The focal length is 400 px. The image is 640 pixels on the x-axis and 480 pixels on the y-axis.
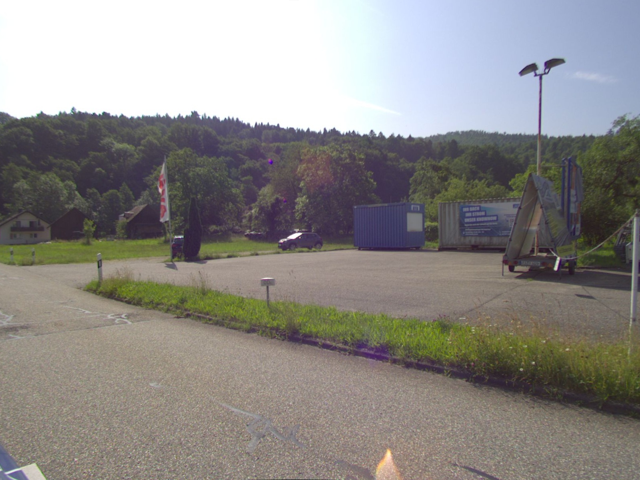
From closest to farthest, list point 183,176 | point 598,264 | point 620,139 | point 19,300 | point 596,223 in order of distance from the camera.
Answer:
point 19,300 < point 598,264 < point 596,223 < point 620,139 < point 183,176

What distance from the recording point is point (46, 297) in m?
11.6

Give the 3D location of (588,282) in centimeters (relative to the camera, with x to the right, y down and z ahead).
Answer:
(694, 106, 1079)

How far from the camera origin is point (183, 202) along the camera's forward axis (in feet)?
238

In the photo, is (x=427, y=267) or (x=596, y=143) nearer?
(x=427, y=267)

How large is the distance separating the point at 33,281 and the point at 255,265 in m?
9.39

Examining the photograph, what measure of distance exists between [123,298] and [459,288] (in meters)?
9.03

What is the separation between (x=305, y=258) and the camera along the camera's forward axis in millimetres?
21939

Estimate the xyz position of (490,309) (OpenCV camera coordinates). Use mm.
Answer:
(3242, 1279, 7825)

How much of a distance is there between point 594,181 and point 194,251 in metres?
32.1

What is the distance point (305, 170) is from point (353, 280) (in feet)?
141

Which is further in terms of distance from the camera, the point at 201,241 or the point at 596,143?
the point at 596,143

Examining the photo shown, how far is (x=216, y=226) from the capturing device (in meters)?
70.1

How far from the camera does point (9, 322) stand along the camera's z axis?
7.76 meters

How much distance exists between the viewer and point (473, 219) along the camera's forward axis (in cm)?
2236

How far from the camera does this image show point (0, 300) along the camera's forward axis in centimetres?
1078

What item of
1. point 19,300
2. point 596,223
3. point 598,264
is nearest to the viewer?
point 19,300

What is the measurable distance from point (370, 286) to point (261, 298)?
2974 millimetres

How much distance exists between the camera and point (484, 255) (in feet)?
65.3

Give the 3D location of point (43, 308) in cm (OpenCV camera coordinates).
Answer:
(-689, 166, 954)

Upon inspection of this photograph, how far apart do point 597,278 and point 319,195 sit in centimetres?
3983

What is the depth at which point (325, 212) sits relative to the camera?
165 ft

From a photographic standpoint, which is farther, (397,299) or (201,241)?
(201,241)
